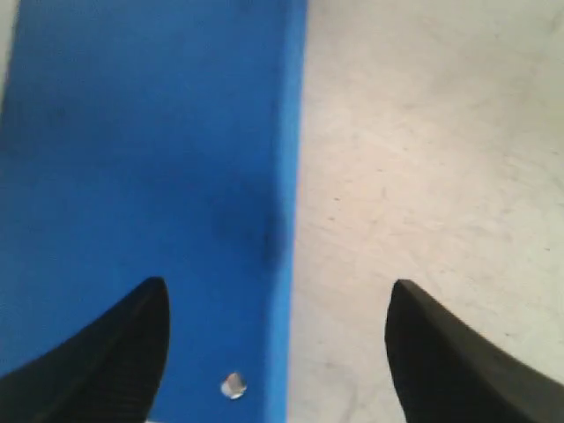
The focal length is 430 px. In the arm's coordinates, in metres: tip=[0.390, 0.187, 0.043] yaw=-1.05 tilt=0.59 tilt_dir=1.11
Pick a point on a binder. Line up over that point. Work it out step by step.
Binder: at (141, 132)
Going straight down, the gripper lands at: (316, 295)
Offset right in the picture ≈ -0.079 m
Offset up in the picture ≈ 0.067 m
Picture right, in the arm's axes = (cos(yaw), sin(yaw)) = (cos(-1.05), sin(-1.05)) = (0.498, -0.867)
Picture up, in the arm's axes = (-sin(yaw), cos(yaw)) = (0.867, 0.498)
Move = offset right × picture right + offset up × picture up = -0.079 × (0.498, -0.867) + 0.067 × (0.867, 0.498) = (0.019, 0.102) m
Goal = tip + move = (0.390, 0.187) + (0.019, 0.102) = (0.409, 0.289) m
Length of the move = √(0.019² + 0.102²) = 0.104 m
Lined up before moving (within 0.02 m)? 0.104 ≥ 0.02, so no
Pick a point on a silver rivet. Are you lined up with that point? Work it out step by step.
Silver rivet: at (233, 385)
Going straight down, the gripper lands at: (316, 295)
Offset right in the picture ≈ -0.029 m
Offset up in the picture ≈ -0.033 m
Picture right, in the arm's axes = (cos(yaw), sin(yaw)) = (cos(-1.05), sin(-1.05)) = (0.498, -0.867)
Picture up, in the arm's axes = (-sin(yaw), cos(yaw)) = (0.867, 0.498)
Move = offset right × picture right + offset up × picture up = -0.029 × (0.498, -0.867) + (-0.033) × (0.867, 0.498) = (-0.043, 0.009) m
Goal = tip + move = (0.390, 0.187) + (-0.043, 0.009) = (0.347, 0.196) m
Length of the move = √((-0.043)² + 0.009²) = 0.044 m
Lined up (within 0.02 m)? 0.044 ≥ 0.02, so no
